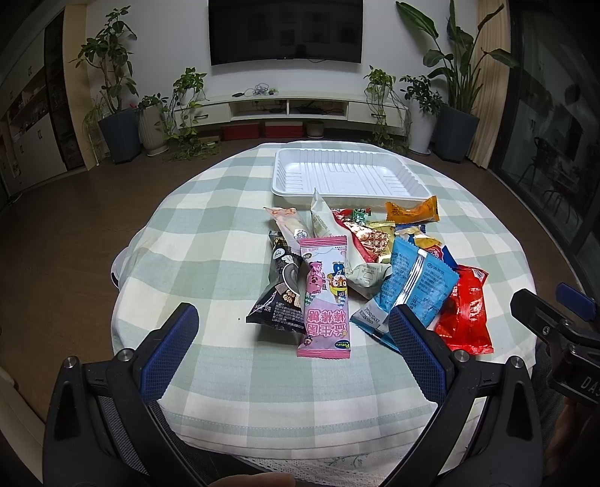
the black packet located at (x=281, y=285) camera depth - 207 millimetres
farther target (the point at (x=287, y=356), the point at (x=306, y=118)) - the point at (x=306, y=118)
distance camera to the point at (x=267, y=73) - 1699 millimetres
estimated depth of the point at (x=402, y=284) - 199 millimetres
